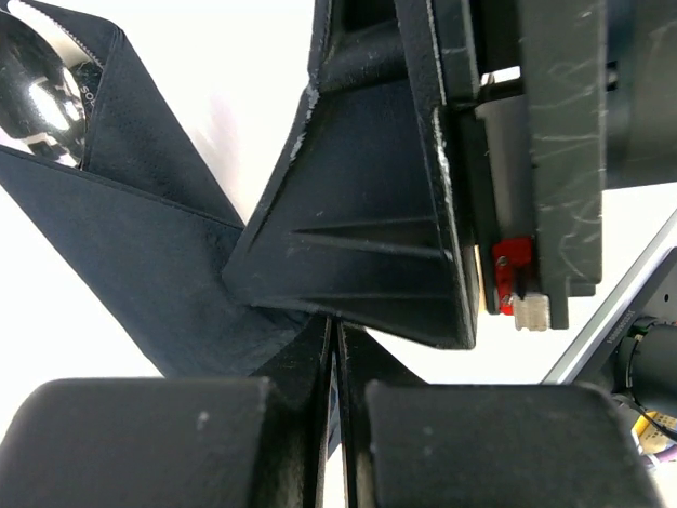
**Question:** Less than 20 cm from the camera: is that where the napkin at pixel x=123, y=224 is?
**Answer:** yes

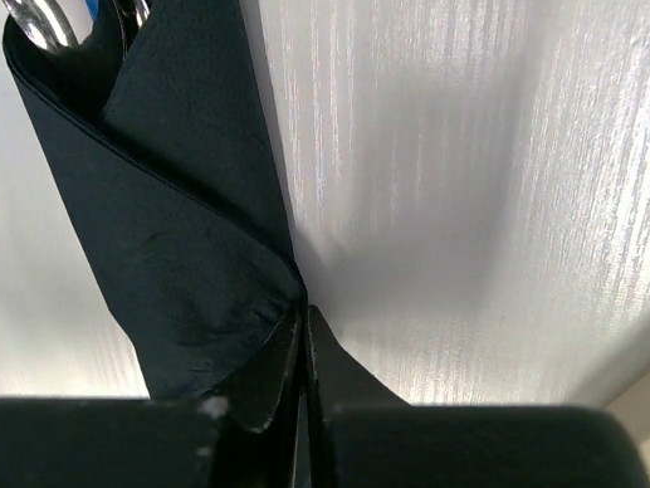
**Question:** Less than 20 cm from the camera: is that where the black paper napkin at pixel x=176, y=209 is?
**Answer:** yes

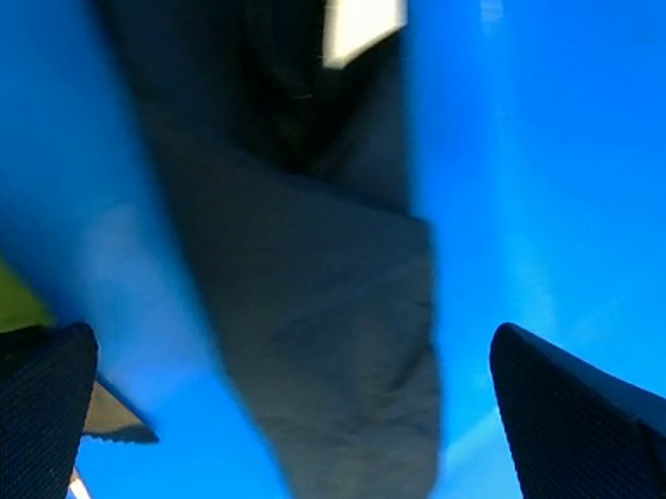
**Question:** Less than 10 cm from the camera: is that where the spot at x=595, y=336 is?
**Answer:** no

